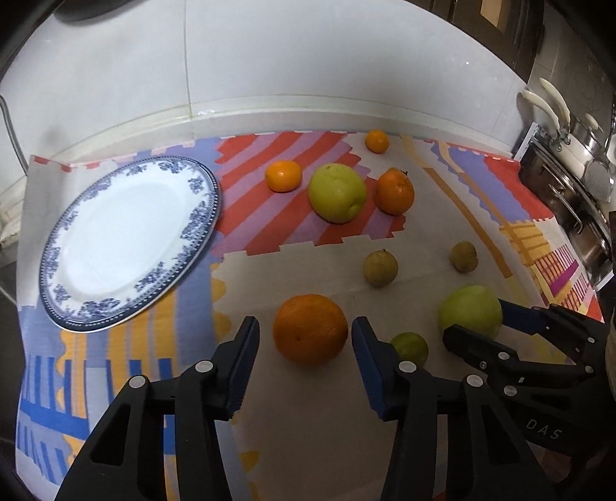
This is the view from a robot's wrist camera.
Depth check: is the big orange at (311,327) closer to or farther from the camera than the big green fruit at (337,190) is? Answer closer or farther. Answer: closer
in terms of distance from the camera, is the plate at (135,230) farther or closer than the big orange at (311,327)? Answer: farther
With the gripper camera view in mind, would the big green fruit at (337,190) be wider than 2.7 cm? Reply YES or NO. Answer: YES.
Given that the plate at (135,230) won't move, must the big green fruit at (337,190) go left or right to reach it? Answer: left
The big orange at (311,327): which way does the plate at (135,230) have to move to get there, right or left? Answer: right
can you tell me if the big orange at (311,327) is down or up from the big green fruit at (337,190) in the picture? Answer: down
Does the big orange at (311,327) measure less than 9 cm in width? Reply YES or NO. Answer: YES.
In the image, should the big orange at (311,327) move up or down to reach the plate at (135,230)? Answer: up
